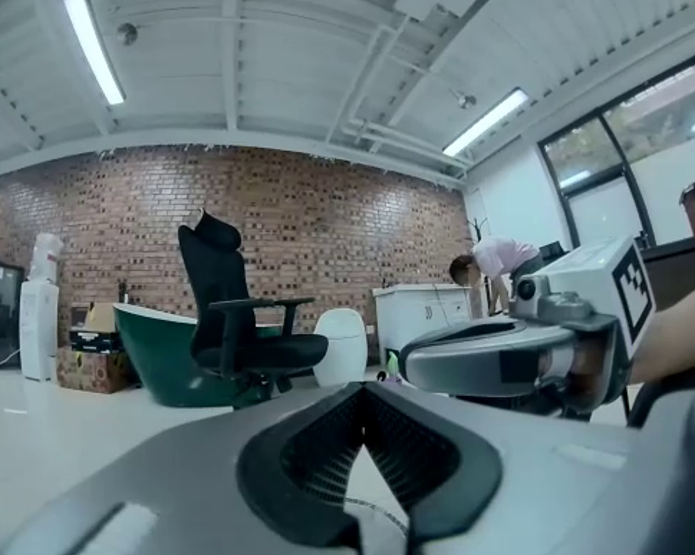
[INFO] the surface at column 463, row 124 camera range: 7.6 feet
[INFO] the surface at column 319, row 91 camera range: 6.5 feet
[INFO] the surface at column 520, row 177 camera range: 7.6 feet
